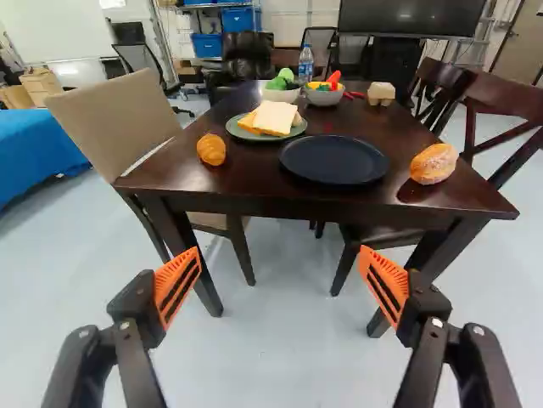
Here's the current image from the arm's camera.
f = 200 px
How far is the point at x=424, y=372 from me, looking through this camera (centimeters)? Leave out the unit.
8.3
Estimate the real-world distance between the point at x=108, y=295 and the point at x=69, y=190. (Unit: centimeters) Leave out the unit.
127.4
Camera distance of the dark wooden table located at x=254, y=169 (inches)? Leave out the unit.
18.2
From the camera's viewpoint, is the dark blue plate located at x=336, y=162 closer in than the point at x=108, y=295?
yes
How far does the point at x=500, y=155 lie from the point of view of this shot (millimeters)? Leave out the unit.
2124
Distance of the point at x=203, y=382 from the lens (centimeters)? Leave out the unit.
74.4
